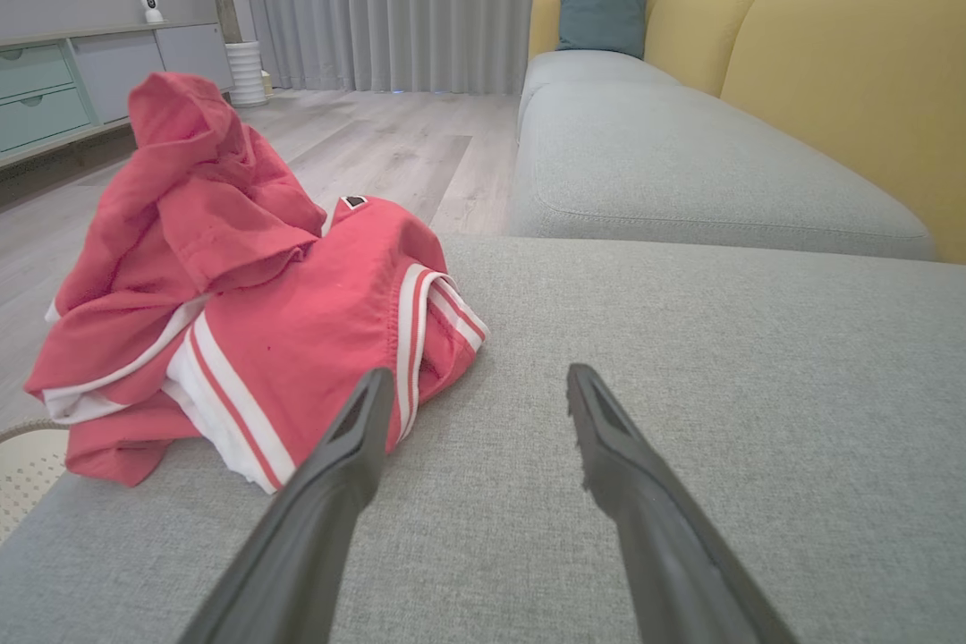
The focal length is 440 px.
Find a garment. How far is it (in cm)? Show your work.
Location: (263, 305)
Endpoints: (80, 253), (441, 390)
Apparent size = sqrt((441 - 80)**2 + (390 - 253)**2) = 386 px
Real size ~ 17.4 cm
Distance from the camera = focal length * real size / apparent size = 440 * 17.4 / 386 = 19.8 cm
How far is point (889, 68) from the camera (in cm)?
68.9
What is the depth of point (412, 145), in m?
2.102
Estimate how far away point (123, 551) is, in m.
0.181
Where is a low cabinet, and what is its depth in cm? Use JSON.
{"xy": [3, 97], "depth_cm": 138.0}
